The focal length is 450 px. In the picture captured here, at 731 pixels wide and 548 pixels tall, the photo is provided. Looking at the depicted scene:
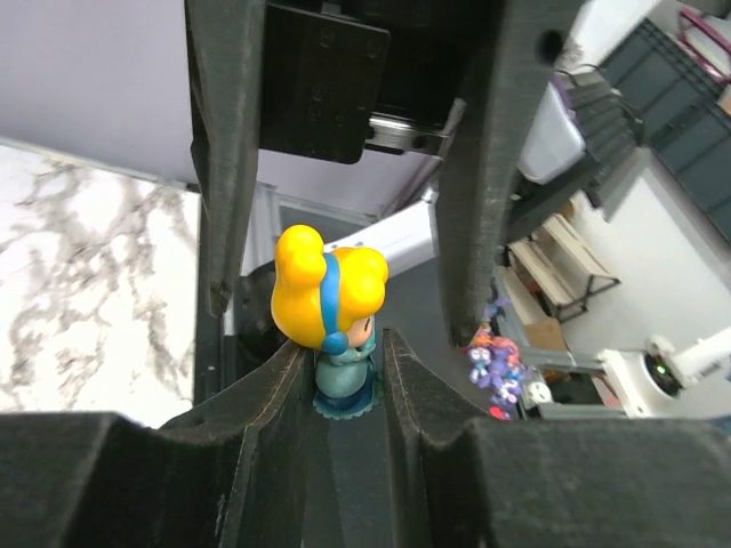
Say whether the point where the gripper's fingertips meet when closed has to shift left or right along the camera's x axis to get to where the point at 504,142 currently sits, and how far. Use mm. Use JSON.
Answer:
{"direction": "right", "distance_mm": 42}

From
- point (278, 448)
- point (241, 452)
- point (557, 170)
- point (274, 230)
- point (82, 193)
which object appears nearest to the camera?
point (241, 452)

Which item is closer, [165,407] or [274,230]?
[165,407]

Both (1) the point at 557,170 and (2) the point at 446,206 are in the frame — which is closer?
(2) the point at 446,206

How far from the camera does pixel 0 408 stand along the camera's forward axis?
394 millimetres

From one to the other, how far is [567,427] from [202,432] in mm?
53

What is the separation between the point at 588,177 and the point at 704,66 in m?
2.199

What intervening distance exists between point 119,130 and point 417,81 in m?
0.578

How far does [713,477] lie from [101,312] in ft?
1.828

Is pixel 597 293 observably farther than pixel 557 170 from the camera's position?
Yes

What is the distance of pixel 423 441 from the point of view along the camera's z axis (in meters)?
0.042

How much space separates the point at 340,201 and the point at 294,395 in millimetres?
718

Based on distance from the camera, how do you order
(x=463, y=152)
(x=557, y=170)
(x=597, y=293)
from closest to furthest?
(x=463, y=152) → (x=557, y=170) → (x=597, y=293)

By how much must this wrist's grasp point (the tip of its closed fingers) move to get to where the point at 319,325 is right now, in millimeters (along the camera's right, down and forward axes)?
(-6, -7, -37)

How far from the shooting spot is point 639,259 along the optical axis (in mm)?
2103

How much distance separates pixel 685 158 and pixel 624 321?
0.783 metres

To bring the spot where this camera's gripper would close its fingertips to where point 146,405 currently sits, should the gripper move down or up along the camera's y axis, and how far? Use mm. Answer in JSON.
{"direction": "down", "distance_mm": 112}

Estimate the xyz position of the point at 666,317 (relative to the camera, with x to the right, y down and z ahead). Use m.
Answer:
(1.334, 0.172, 1.983)

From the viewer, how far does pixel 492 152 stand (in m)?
0.116

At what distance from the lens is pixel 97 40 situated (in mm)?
509

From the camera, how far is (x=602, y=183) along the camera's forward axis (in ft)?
1.809

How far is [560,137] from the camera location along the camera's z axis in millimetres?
422

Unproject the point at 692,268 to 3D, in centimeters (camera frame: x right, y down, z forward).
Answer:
(140.9, -4.6, 192.2)

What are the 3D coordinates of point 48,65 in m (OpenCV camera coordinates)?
(-0.376, -0.251, 0.519)

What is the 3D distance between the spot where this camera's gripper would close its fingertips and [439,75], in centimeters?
9.7

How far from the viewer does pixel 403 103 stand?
0.547ft

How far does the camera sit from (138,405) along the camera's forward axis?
454 mm
